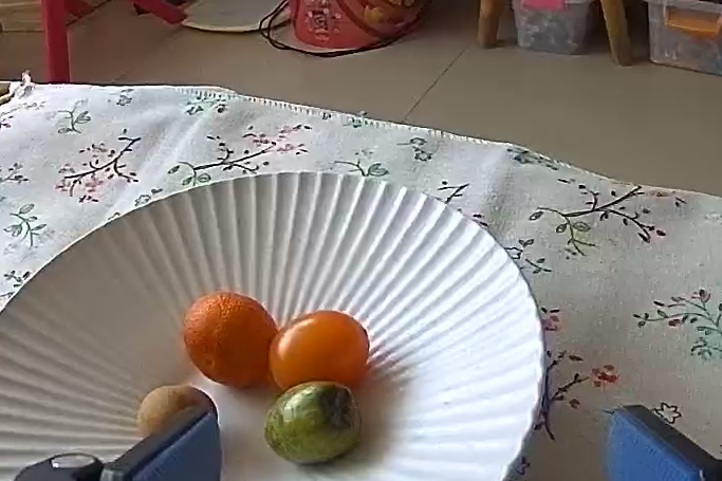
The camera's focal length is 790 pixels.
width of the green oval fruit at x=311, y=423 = 3 centimetres.
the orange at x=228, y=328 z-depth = 28 centimetres.
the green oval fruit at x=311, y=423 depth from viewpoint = 25 centimetres.
